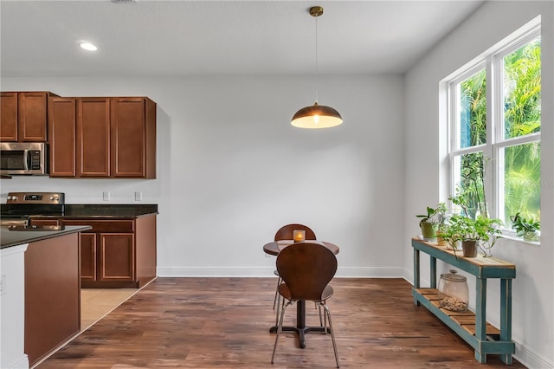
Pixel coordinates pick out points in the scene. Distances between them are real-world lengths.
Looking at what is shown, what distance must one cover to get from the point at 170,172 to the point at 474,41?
372 cm

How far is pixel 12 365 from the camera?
5.95ft

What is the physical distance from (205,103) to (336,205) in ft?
7.54

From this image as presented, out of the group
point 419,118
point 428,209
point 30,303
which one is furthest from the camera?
point 419,118

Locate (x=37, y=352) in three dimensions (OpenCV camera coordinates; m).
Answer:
(-1.64, 1.15, 2.06)

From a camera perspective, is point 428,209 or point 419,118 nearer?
point 428,209

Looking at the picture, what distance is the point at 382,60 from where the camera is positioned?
366cm

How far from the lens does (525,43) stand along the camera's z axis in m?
2.23

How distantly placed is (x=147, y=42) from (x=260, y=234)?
2.65 m

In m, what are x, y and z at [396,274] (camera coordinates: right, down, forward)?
(1.64, 1.22, 4.12)

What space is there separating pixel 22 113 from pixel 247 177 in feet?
9.66

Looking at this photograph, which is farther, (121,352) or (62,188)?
(62,188)

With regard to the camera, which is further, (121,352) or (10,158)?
(10,158)

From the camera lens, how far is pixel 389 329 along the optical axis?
260 cm

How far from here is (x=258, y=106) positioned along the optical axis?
13.7 feet

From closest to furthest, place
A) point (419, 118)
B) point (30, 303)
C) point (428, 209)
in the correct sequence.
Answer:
point (30, 303)
point (428, 209)
point (419, 118)

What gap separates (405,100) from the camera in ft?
13.5

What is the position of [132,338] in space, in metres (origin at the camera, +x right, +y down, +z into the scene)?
(-1.17, 1.25, 2.45)

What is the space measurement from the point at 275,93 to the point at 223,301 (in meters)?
2.74

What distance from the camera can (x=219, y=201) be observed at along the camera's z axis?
4184 millimetres

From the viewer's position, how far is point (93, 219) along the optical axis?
358cm

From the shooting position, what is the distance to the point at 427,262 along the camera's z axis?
11.7ft

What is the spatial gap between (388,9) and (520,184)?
1.76 metres
